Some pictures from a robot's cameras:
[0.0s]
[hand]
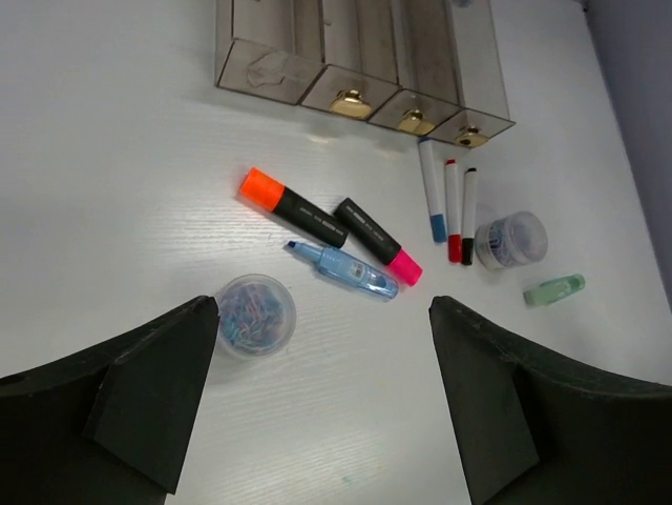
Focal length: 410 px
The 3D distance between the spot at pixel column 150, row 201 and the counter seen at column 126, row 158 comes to 3.7 centimetres.
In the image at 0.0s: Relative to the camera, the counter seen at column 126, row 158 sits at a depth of 31.2 centimetres.
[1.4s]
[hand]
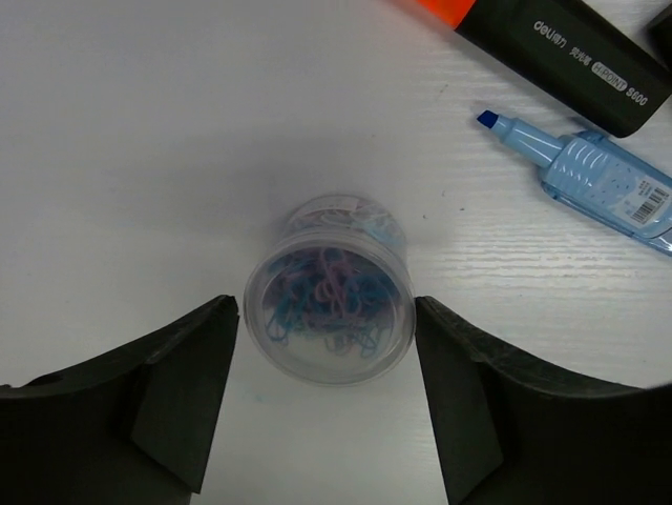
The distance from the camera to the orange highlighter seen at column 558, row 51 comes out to 13.2 centimetres.
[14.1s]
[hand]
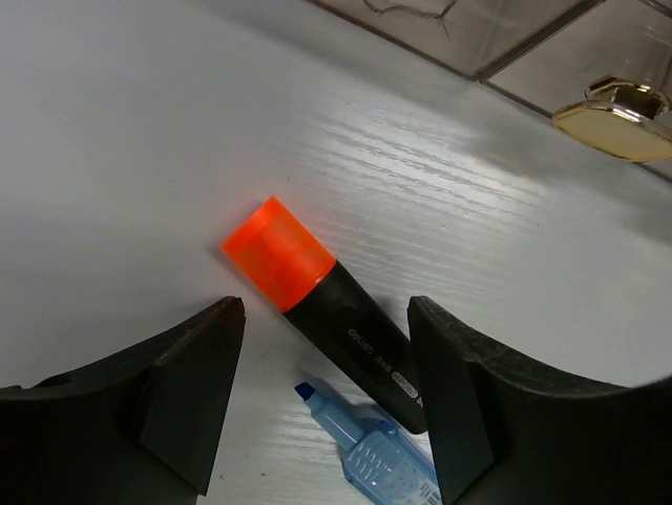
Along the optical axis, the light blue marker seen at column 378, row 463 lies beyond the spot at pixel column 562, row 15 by 4.3 centimetres.
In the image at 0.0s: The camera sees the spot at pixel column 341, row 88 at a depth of 37.0 centimetres.
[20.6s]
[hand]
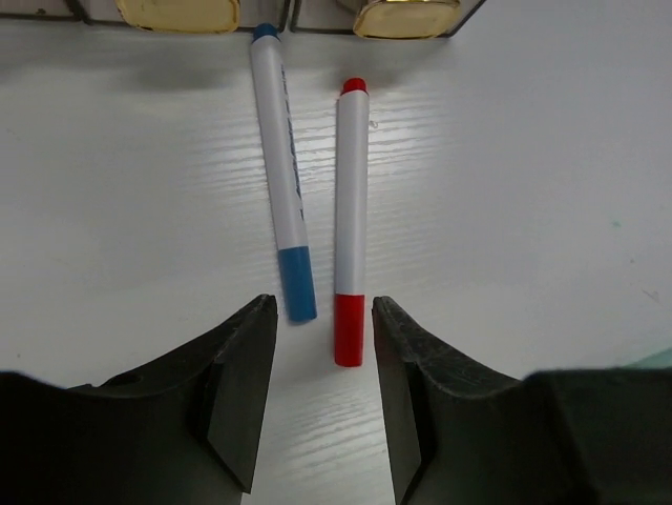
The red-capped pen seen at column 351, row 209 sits 18.0 centimetres from the camera.
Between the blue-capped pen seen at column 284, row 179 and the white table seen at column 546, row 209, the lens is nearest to the blue-capped pen.
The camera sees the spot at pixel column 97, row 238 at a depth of 16.0 centimetres.
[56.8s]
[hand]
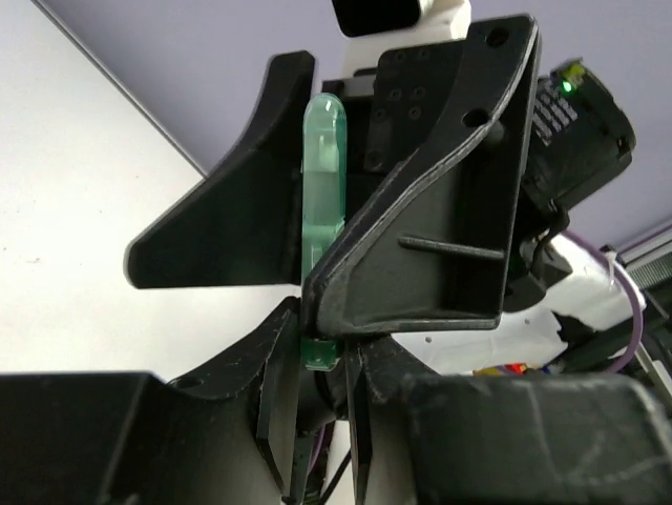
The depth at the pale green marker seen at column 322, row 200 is 12.5 centimetres.
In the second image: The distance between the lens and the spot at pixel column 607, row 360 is 19.1 centimetres.
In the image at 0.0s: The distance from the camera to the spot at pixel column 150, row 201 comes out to 31.4 centimetres.
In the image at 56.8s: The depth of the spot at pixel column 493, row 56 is 13.0 centimetres.
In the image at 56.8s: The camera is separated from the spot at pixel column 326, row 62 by 55.8 centimetres.
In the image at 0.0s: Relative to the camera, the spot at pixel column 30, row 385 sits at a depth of 6.9 centimetres.
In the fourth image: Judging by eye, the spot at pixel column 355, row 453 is 18.0 centimetres from the camera.
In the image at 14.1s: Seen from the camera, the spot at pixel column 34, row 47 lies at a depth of 13.3 centimetres.
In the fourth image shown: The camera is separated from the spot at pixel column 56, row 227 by 15.6 centimetres.
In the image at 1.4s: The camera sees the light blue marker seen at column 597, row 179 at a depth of 14.8 centimetres.
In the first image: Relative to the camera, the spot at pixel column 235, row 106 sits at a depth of 36.5 centimetres.
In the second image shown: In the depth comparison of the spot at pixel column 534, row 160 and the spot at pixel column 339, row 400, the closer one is the spot at pixel column 534, row 160.
